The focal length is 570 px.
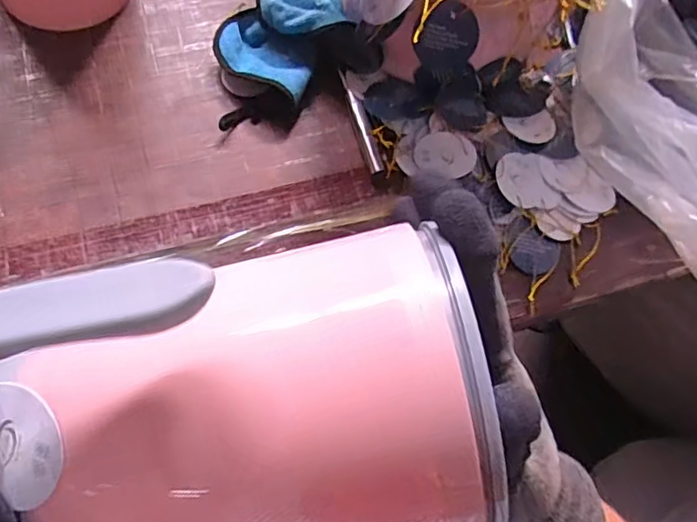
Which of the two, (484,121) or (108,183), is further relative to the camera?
(484,121)

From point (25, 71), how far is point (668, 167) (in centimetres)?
55.7

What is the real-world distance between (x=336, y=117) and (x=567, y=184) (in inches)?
8.64

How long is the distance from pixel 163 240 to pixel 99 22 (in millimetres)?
243

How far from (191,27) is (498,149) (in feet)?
1.06

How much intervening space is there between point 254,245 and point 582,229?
292mm

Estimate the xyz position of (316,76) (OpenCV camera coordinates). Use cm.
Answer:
(-3.3, -17.8, 55.0)

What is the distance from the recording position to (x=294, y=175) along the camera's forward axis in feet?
1.68

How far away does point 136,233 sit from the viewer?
46.9 cm

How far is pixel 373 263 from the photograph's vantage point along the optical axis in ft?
0.74

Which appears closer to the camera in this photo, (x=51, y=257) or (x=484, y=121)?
(x=51, y=257)

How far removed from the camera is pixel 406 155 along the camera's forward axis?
0.52m

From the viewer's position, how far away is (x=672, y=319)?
0.81 meters

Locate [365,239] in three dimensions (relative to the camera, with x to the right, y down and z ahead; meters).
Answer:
(0.006, -0.009, 0.233)

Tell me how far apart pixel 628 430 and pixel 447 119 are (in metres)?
0.84

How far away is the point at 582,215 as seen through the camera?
1.757ft

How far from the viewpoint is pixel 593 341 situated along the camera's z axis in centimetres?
103.7

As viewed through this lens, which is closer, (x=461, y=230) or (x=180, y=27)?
(x=461, y=230)

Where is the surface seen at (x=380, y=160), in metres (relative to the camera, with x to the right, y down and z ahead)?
(0.028, -0.091, 0.522)

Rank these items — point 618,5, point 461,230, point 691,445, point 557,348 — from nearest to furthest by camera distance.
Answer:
point 461,230
point 618,5
point 691,445
point 557,348

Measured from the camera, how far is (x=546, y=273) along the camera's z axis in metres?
0.51

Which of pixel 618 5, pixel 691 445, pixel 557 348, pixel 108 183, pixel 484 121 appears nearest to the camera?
pixel 618 5

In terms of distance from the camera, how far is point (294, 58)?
1.812ft
